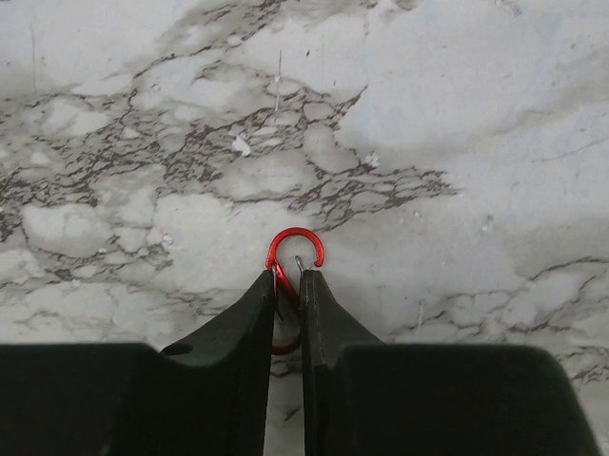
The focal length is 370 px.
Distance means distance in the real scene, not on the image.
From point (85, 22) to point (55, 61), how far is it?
0.071 ft

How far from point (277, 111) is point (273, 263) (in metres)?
0.064

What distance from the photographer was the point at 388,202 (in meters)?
0.154

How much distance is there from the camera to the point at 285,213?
0.156 meters

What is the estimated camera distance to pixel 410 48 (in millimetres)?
158

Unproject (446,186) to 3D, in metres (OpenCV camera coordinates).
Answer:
(0.057, -0.019, 0.154)

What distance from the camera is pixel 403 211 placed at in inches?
6.05

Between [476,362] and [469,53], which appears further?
[469,53]

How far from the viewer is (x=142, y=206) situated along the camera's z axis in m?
0.158

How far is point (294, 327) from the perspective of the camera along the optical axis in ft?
0.502

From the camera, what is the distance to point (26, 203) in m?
0.160

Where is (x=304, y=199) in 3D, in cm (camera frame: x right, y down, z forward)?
(-0.2, -1.4, 15.6)

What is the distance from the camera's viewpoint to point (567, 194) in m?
0.151

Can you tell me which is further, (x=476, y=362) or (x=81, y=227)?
(x=81, y=227)

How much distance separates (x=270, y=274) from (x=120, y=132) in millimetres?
92

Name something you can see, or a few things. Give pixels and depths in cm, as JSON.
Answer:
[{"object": "marble tabletop", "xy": [457, 124], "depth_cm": 15.5}]

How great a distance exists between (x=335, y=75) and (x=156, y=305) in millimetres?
123
